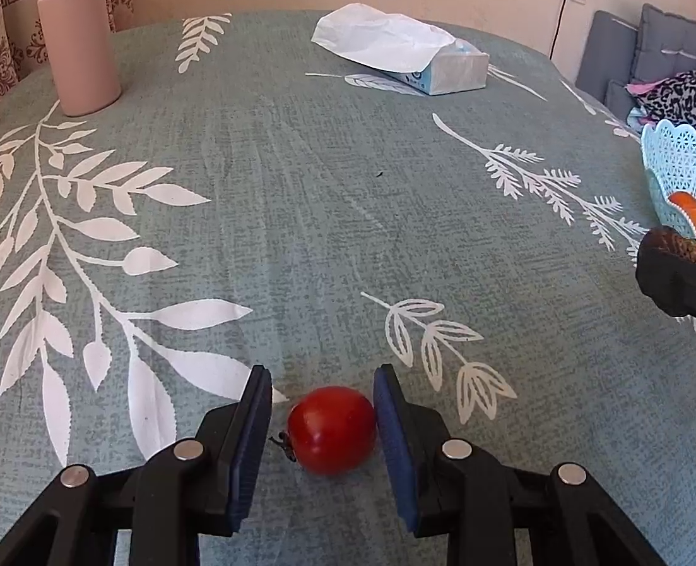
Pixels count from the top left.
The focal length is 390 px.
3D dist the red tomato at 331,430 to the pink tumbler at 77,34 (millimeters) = 359
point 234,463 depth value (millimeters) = 75
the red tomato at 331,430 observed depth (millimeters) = 107
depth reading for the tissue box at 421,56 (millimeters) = 287
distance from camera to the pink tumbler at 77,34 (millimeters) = 221
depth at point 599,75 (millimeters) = 1196
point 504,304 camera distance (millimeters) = 174
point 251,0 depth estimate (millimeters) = 908
